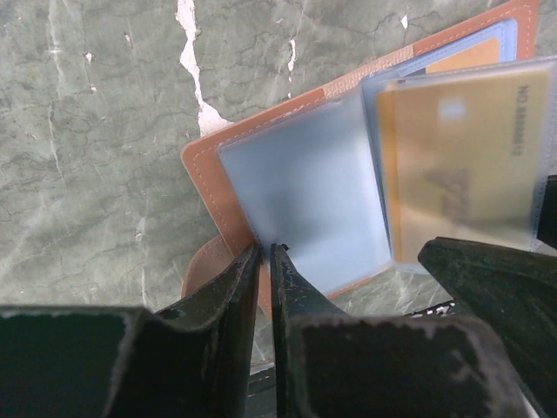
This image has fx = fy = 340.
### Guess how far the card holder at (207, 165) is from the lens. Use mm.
~131 millimeters

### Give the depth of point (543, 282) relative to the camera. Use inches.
~3.5 inches

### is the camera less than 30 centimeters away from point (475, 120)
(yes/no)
yes

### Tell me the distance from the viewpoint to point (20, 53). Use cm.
~10.1 centimeters

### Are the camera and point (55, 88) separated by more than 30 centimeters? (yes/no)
no

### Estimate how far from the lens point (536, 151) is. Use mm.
~117 millimeters

